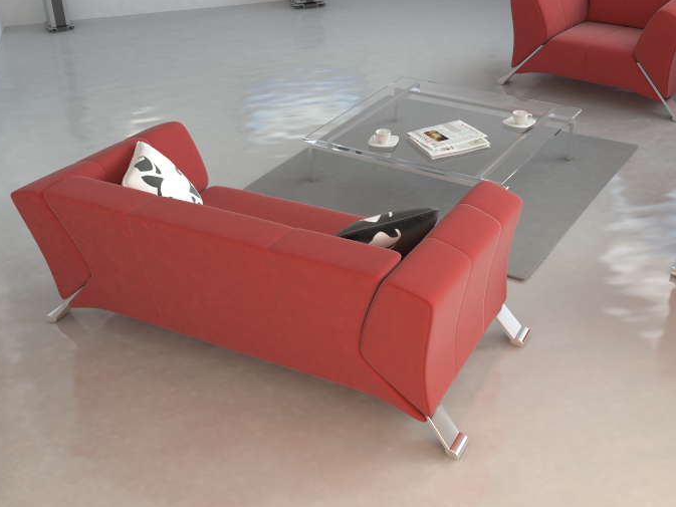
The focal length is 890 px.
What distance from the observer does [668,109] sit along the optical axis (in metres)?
5.55

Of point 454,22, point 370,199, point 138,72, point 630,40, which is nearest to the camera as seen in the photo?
point 370,199

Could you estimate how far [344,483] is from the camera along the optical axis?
9.97ft

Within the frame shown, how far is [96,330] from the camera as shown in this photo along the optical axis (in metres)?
3.84

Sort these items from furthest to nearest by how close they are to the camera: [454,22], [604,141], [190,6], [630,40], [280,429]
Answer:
[190,6], [454,22], [630,40], [604,141], [280,429]

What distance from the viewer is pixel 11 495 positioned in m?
3.03

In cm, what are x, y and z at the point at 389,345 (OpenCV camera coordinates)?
(17, 30, 294)

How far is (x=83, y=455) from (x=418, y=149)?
2.33 m

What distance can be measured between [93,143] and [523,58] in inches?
114

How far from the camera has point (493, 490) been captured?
2991mm

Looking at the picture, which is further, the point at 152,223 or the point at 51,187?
the point at 51,187

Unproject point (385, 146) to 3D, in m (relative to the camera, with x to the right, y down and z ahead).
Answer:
(0.25, -0.56, 4.64)

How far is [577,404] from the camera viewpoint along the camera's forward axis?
3.34m

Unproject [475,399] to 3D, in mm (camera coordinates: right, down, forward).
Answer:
(518, 547, 3384)

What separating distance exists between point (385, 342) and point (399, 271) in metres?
0.28

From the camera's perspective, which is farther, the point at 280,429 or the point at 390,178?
the point at 390,178

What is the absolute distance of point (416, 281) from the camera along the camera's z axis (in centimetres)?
278

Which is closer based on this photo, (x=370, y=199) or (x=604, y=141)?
(x=370, y=199)

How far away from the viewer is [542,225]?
4484mm

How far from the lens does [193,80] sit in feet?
21.3

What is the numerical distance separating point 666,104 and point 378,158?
211 cm

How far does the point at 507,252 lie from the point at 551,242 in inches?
34.2

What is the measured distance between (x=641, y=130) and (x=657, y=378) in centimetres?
245
